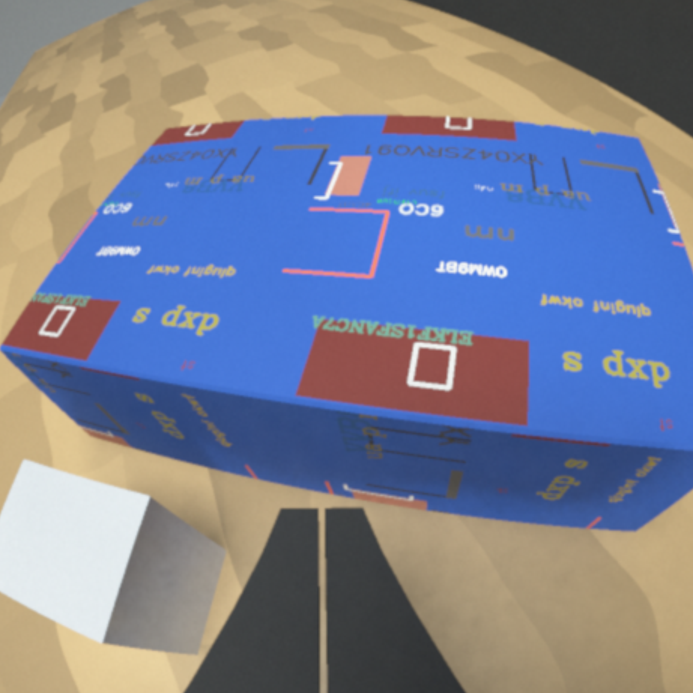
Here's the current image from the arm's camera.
**Is the gripper going to be short of the box at (394, 317) even after moving 1.9 centimeters in the direction it points? Return JSON.**
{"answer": true}

**What left-right shift would put the TCP in line with the block at (102, 561) (cm)? A rough figure will do. Return JSON. Positive means right.**
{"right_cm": -4}

**How far above or below the gripper's pointing line does the box at (394, 317) sit in the in-hand camera (cm)? A rough figure will do. Return JSON. Positive means down.**
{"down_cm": -2}

**Measure how far pixel (633, 326) is from the gripper's fingertips. Report lengths in cm. A rough figure will do. Return JSON.**
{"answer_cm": 8}

**For alignment with pixel (669, 230), what lateral step should the arm take (cm)? A rough figure will do. Return JSON. Use signs: + is right.**
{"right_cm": 9}

**Where is pixel (355, 293) relative to my fingertips, in my own frame (cm)? A rough figure will do. Return JSON. Count right and down and forward as positive.**
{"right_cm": 1, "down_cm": -3, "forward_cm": 4}

**Guess how far the block at (102, 561) is from the lens. Report lengths in cm. A rough figure will do. Return JSON.**
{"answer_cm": 9}

**left or right of the gripper, the box at (394, 317)? Return JSON.**
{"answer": "right"}

